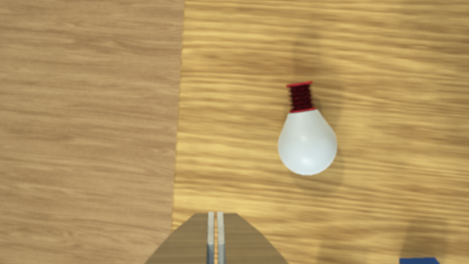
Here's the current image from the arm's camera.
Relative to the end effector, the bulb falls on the right.
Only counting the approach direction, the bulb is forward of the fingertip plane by twenty-eight centimetres.
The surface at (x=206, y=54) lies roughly thirty-five centimetres from the fingertips.
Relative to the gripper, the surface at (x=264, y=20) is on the right.
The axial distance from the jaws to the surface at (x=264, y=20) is thirty-four centimetres.
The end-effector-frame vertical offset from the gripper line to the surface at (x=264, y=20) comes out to seven centimetres up.
